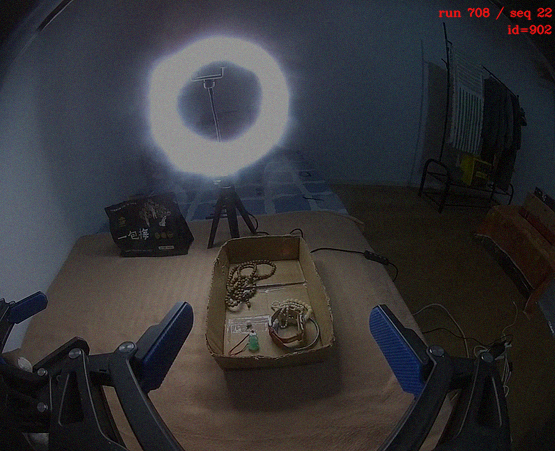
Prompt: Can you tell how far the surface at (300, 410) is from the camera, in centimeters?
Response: 22.1 cm

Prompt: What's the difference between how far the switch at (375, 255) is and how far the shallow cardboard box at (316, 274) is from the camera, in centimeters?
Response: 12.6 cm

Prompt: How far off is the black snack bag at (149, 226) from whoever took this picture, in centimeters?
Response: 47.7 cm

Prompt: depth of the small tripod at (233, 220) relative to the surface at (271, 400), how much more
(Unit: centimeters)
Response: 21.6 cm

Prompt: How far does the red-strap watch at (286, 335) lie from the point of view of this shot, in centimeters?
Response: 31.9 cm

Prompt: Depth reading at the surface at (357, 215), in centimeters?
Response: 133.6 cm

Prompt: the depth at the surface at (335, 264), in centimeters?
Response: 46.8 cm

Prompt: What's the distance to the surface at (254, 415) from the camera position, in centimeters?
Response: 21.6 cm

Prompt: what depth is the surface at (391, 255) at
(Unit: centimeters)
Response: 99.3 cm

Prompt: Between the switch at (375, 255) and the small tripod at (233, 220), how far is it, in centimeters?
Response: 34.5 cm

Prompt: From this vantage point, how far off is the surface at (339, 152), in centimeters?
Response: 164.1 cm

